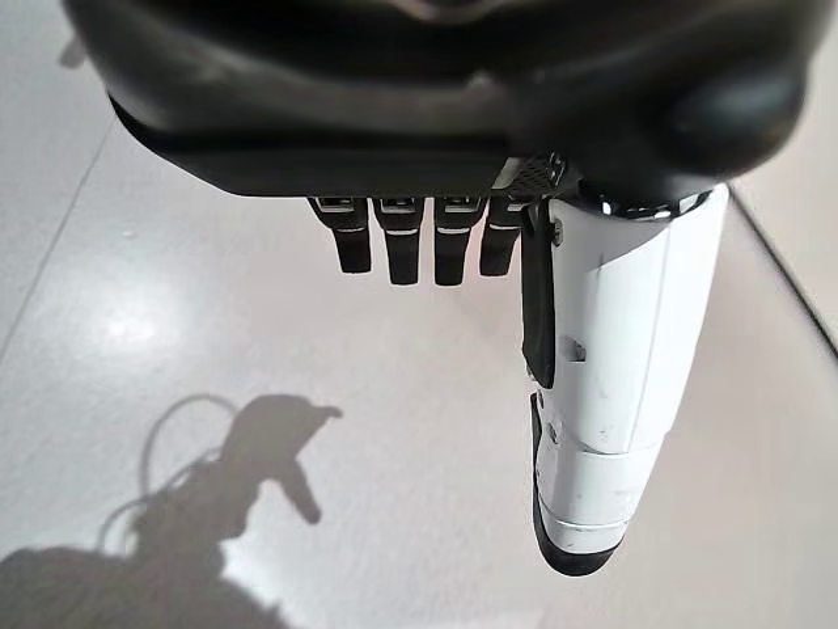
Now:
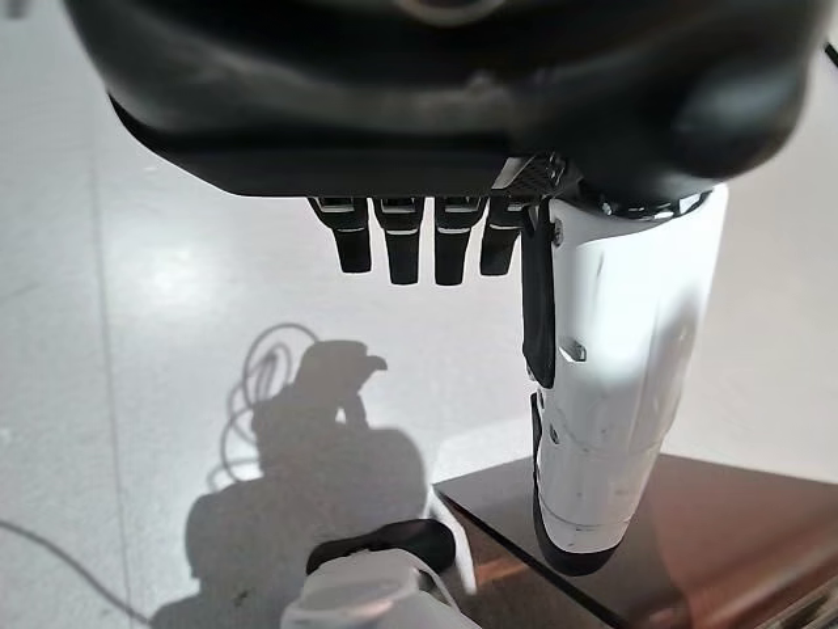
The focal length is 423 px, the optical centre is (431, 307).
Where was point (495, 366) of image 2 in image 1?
[425, 543]
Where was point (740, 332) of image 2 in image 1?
[697, 556]
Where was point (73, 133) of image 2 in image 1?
[59, 179]
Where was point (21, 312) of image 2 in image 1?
out of view
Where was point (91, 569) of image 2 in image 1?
out of view
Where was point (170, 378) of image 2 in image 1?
[32, 472]
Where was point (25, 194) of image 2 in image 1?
out of view
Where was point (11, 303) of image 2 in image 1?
out of view
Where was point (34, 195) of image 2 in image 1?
out of view
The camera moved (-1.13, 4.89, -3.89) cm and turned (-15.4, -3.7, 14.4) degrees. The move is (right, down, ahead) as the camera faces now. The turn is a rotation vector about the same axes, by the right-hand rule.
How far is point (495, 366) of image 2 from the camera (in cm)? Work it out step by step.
Same point in image 1: (425, 543)
Lens distortion: small
Corrected for the turn = (425, 543) rotated by (15.4, 3.7, -14.4) degrees = (491, 404)
Parallax in y = 404 - 366 = 38 px
Pixels from centre = 404 - 307 = 97 px
Depth = (focal length * move down - pixels from centre * move ahead) / parallax = (423 * 4.89 - 97 * (-3.89)) / 38 = (2068.47 - (-377.33)) / 38 = 2445.8 / 38 = 64.4 cm
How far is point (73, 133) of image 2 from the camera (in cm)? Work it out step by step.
Same point in image 1: (59, 179)
Lens distortion: small
Corrected for the turn = (59, 179) rotated by (15.4, 3.7, -14.4) degrees = (40, 157)
Parallax in x = 40 - 73 = -33 px
Pixels from centre = 40 - 431 = -391 px
Depth = (focal length * move right - pixels from centre * move ahead) / parallax = (423 * (-1.13) - (-391) * (-3.89)) / (-33) = (-477.99 - 1520.99) / (-33) = -1998.98 / (-33) = 60.6 cm
